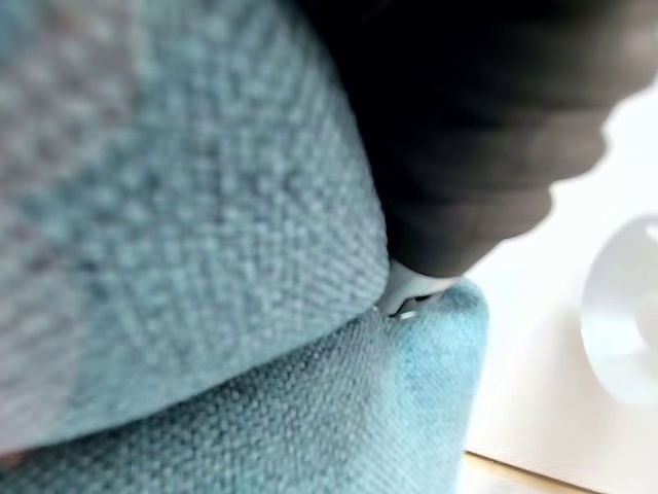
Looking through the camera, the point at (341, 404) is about 7.9cm away.
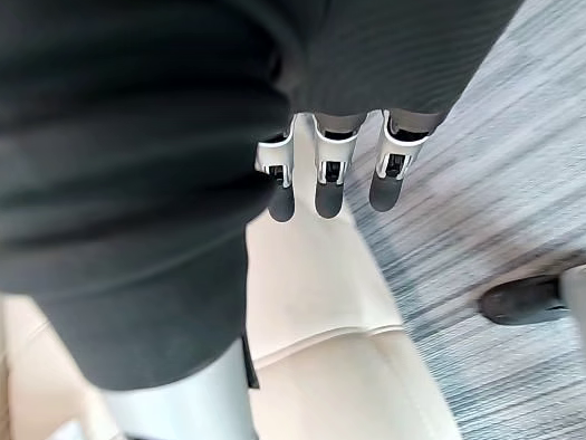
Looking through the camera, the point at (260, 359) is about 29.3cm away.
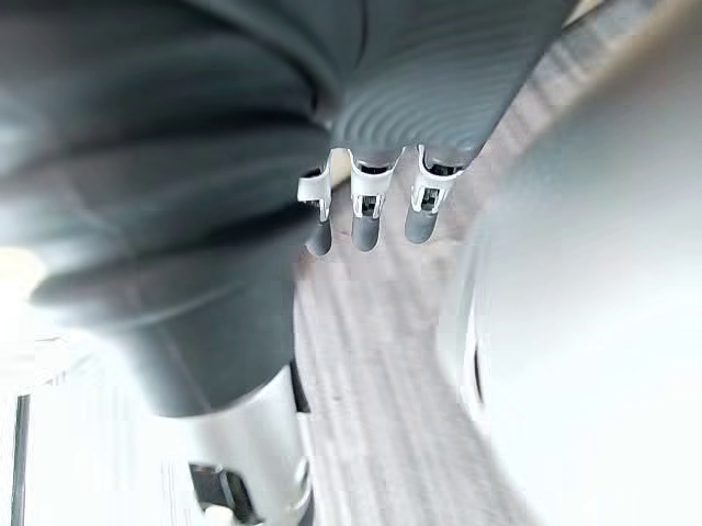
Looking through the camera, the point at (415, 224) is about 19.1cm away.
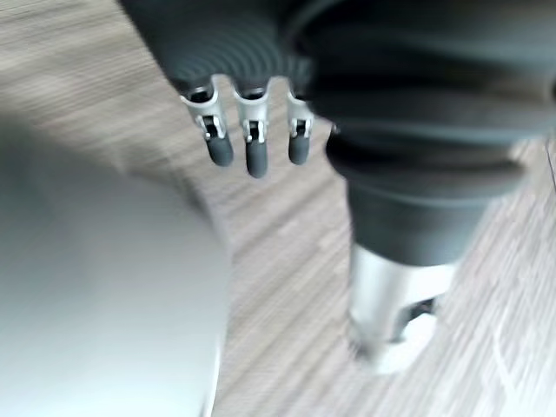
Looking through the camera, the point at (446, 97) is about 8.2cm away.
